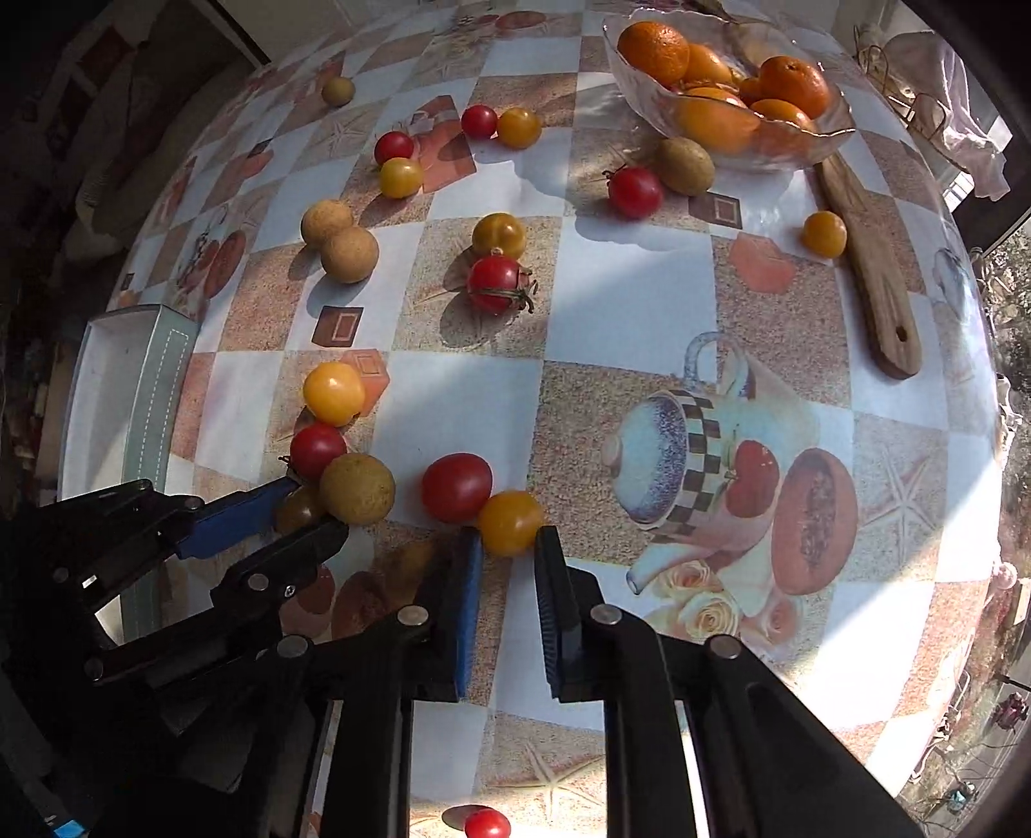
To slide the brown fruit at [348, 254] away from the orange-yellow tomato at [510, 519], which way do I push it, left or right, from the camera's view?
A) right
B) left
B
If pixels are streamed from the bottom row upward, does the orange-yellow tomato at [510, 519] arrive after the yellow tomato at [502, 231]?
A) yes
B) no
B
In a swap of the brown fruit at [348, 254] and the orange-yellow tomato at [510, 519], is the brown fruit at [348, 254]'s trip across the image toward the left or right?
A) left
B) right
B
